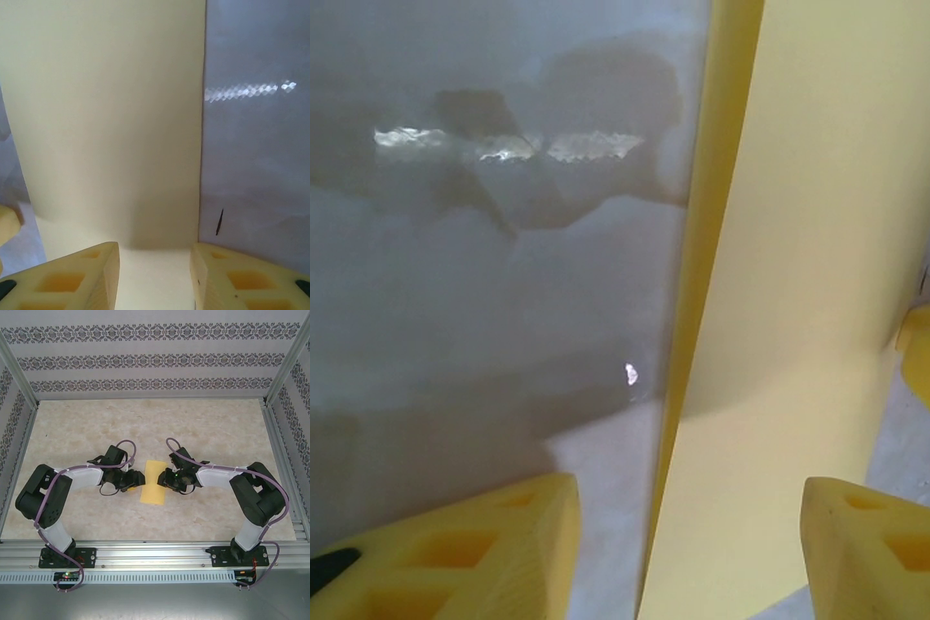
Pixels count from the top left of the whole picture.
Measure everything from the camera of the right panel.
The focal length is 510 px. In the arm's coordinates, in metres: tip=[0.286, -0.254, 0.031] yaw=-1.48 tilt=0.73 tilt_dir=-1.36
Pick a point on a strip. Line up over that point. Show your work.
Strip: pixel (826, 258)
Spot straight below the gripper: (636, 454)
Gap right in the picture ≈ 0.055 m
Gap up in the picture ≈ 0.033 m
Picture right, in the arm's axes = (cos(yaw), sin(yaw)) = (cos(-1.48), sin(-1.48)) = (0.091, -0.996)
Picture up, in the arm's axes = (-sin(yaw), cos(yaw)) = (0.996, 0.091)
Move = gap right · picture right + gap up · picture up = 0.055 · (0.091, -0.996) + 0.033 · (0.996, 0.091) = (0.038, -0.052) m
Goal = tip + move = (0.286, -0.254) + (0.038, -0.052) = (0.324, -0.306) m
Length of the move = √(0.038² + (-0.052)²) = 0.064 m
Lined up before the move (within 0.02 m)? 0.064 ≥ 0.02, so no
